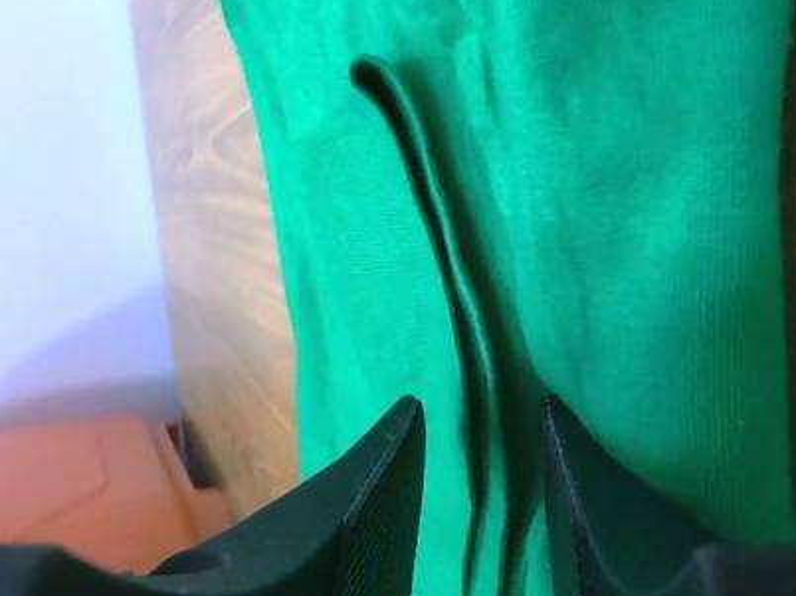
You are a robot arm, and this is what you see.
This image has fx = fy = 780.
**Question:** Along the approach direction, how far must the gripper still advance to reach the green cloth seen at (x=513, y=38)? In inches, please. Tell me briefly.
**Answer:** 1 inch more.

